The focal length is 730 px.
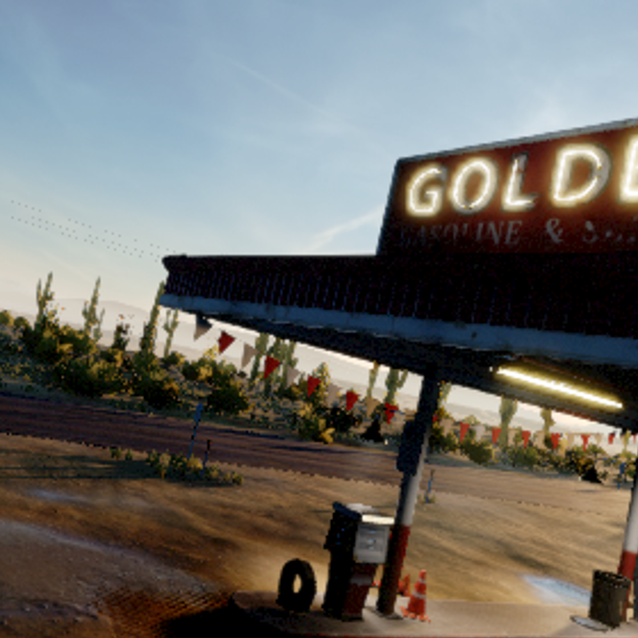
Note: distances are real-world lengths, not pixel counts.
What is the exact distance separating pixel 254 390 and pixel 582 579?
168 feet

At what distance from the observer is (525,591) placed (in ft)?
54.5

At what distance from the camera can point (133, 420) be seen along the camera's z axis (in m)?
26.6

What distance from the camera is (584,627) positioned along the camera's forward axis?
1405 cm

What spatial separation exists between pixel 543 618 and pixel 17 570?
935cm

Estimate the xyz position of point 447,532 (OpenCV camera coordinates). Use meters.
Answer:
(3.38, 5.73, 20.48)

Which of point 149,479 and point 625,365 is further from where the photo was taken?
point 149,479

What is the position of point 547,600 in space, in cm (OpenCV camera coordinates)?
(479, 596, 1641)

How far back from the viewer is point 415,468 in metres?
11.5

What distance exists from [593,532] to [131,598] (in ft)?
70.5

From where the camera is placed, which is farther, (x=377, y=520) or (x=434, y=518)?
(x=434, y=518)

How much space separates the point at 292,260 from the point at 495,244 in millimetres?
2515

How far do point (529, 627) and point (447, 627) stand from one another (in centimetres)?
209

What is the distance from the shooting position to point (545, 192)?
8.72m

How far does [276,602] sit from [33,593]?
11.0ft

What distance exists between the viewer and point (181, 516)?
1470cm

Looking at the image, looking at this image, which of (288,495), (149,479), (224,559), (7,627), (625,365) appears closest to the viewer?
(625,365)

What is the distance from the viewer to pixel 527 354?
5982 mm

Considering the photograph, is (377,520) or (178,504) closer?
(377,520)

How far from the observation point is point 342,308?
7884 mm

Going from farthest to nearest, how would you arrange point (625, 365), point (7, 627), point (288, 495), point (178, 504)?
point (288, 495) > point (178, 504) > point (7, 627) > point (625, 365)

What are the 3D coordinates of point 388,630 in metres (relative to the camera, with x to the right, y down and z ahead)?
(0.94, 4.44, 10.83)

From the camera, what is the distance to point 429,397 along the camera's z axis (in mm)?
11709
